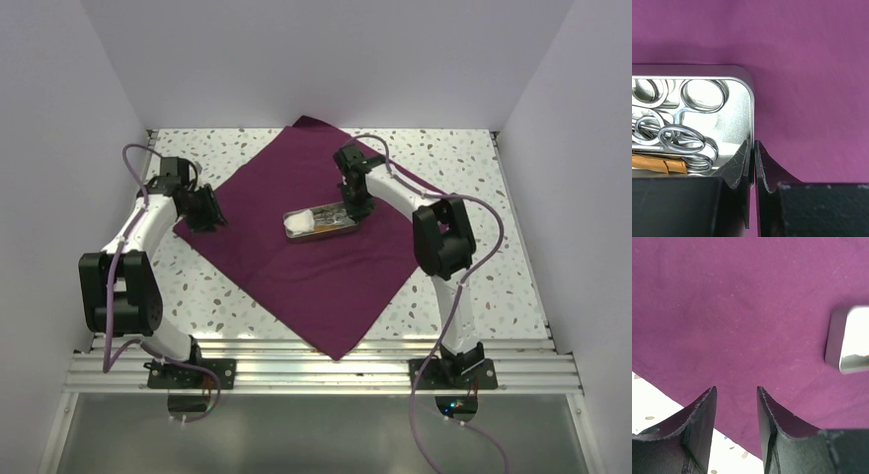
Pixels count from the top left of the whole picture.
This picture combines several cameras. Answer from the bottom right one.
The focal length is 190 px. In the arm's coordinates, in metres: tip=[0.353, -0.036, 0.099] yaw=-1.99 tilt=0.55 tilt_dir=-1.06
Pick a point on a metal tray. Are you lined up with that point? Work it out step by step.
Metal tray: pixel (856, 338)
Spot straight below the gripper: (714, 350)
Error right in the image ~ 0.203 m
Error up in the image ~ -0.004 m
Image right, in the arm's axes = (cos(yaw), sin(yaw)) = (cos(-1.99), sin(-1.99)) = (-0.407, -0.913)
Image up, in the arm's axes = (-sin(yaw), cos(yaw)) = (0.913, -0.407)
Move = error right * image right + error up * image up = 0.203 * (-0.407, -0.913) + (-0.004) * (0.913, -0.407) = (-0.086, -0.184) m
New position = tip + move = (0.353, -0.036) + (-0.086, -0.184) = (0.267, -0.220) m
Distance to move = sqrt((-0.086)**2 + (-0.184)**2) = 0.203 m
Lined up (within 0.02 m)? 0.203 >= 0.02, so no
